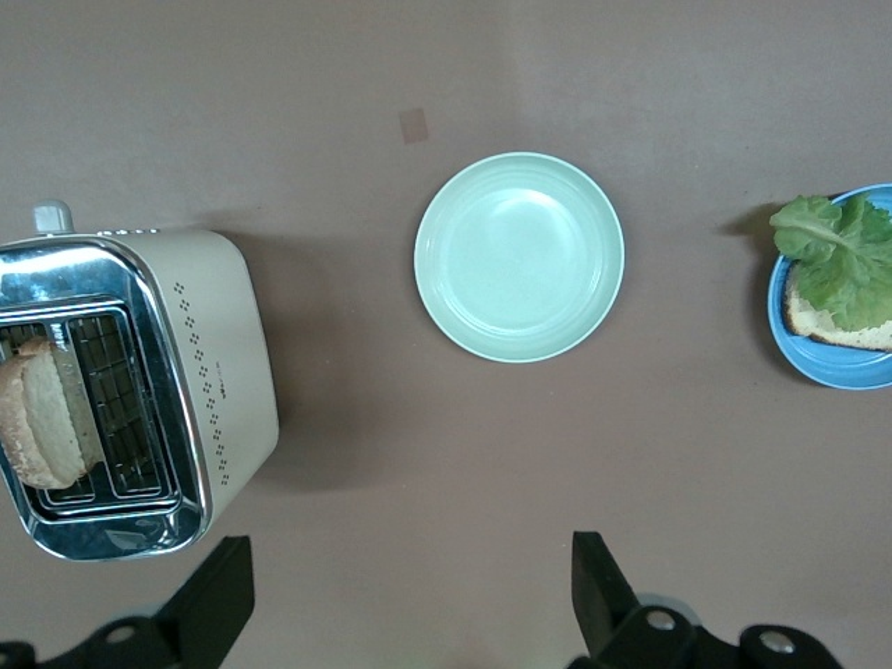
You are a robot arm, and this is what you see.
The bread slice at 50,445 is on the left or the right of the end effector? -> left
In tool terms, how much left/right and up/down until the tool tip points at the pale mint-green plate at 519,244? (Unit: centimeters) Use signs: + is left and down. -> -7.7, -12.4
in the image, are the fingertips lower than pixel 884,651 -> no
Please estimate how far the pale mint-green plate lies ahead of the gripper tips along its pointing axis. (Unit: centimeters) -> 37.7
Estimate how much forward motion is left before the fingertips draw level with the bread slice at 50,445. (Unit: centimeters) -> 19.6
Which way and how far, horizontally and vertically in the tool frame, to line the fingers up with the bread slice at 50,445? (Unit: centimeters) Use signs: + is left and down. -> 26.1, 2.6
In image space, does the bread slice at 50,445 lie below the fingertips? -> no
